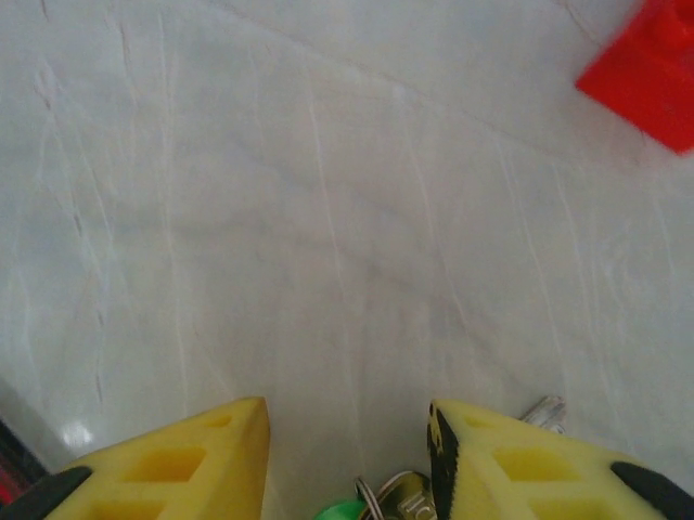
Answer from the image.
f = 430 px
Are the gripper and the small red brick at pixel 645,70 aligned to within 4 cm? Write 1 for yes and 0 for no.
0
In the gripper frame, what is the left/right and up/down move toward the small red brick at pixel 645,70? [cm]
right by 6.2 cm and up by 6.9 cm
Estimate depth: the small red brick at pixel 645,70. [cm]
about 8.8 cm
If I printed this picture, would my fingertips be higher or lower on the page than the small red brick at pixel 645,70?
lower
